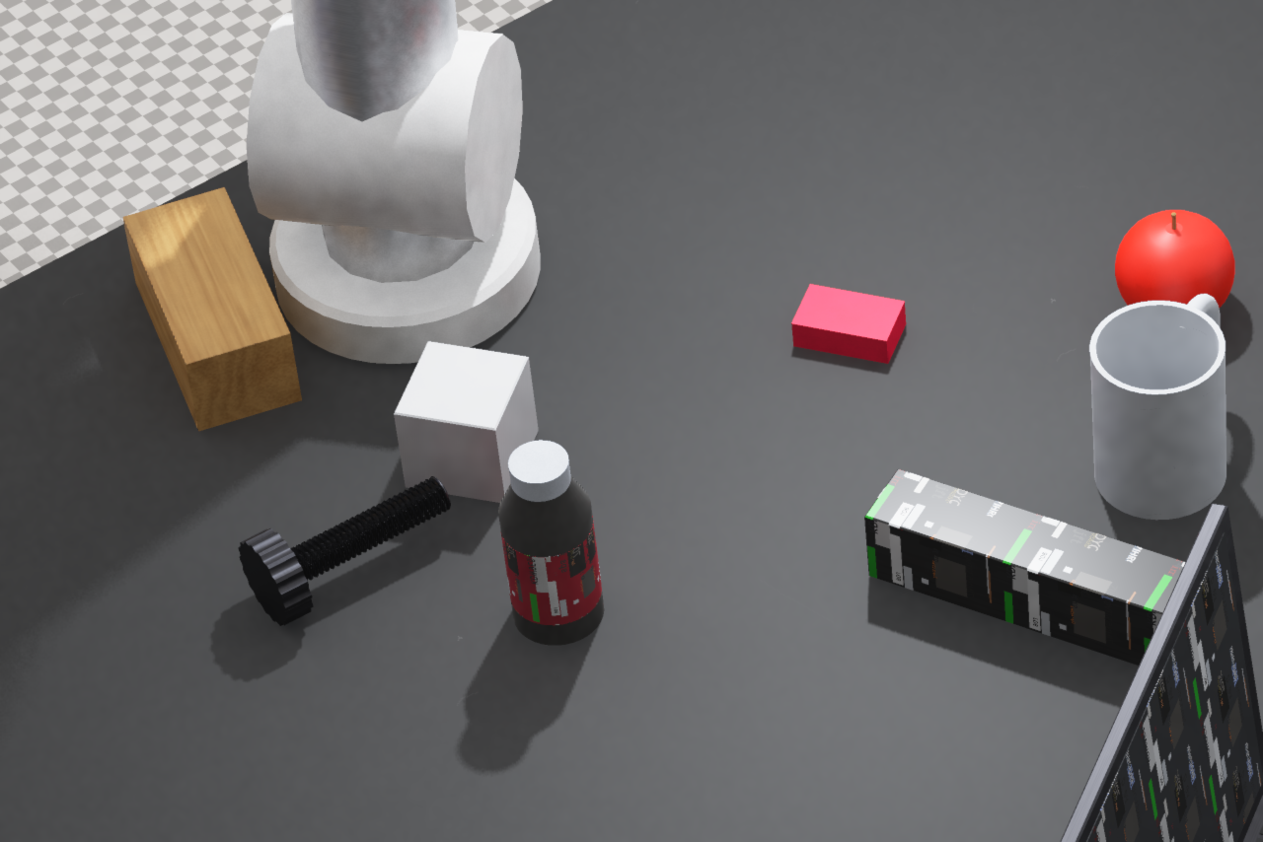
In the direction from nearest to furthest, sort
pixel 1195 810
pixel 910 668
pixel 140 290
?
1. pixel 1195 810
2. pixel 910 668
3. pixel 140 290

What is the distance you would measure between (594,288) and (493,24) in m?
1.400

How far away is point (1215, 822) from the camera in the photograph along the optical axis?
2.624m

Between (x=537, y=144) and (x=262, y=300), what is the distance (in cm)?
22.2

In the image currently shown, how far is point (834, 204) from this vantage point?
3036 millimetres

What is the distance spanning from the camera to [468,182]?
2.893 m

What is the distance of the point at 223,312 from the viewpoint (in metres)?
2.942

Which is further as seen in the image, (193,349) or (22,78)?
(22,78)

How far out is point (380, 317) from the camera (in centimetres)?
295.1

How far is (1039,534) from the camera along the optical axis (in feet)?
9.132

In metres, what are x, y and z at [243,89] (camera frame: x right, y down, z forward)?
(-0.303, -0.259, 4.350)

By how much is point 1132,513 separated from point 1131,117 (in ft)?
1.004

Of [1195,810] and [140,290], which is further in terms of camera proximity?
[140,290]

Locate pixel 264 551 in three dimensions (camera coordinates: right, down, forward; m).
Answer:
(-0.185, 0.066, 2.816)

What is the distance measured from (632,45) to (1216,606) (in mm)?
692

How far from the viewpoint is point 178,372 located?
2962 mm

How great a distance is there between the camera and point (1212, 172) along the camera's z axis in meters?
3.029
